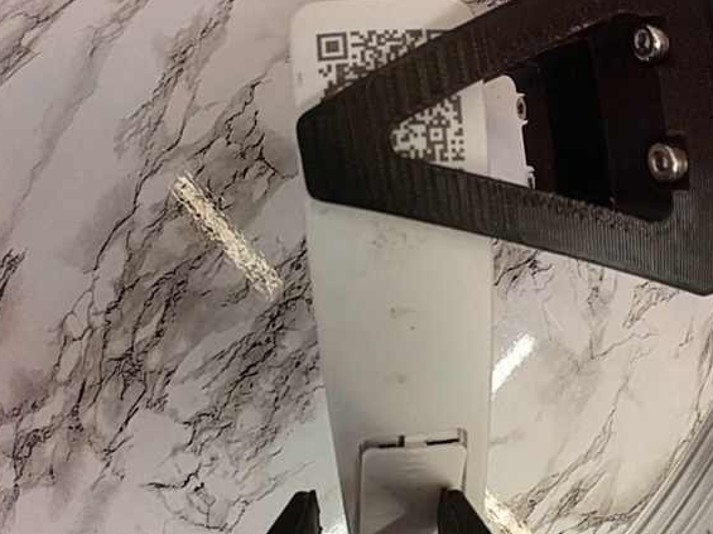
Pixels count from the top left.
Prompt: What is the distance between the spot at pixel (443, 364) and the battery cover @ (410, 500), measured point to point in inches?
Response: 1.4

Prompt: What is the distance between the spot at pixel (205, 355) and the spot at pixel (418, 468), measured point to point in inches?
Response: 5.1

Prompt: What is the distance between the spot at pixel (554, 227) and the spot at pixel (306, 467), measured point to point in inches?
Response: 6.7

Prompt: What is the distance between the spot at pixel (283, 418) and the spot at pixel (452, 83), measured point to point in inches?
Response: 6.6

Prompt: I need to know which is nearer the camera, the battery cover @ (410, 500) or the spot at pixel (306, 467).
Response: battery cover @ (410, 500)

Prompt: Depth to the spot at pixel (418, 468), please. (Unit: inches)
Response: 3.4

Prompt: Find the distance between the spot at pixel (443, 364) and the camera. (Unit: inches)
Response: 3.2

Prompt: Quick one: depth of the spot at pixel (452, 83) in inches?
Response: 2.5

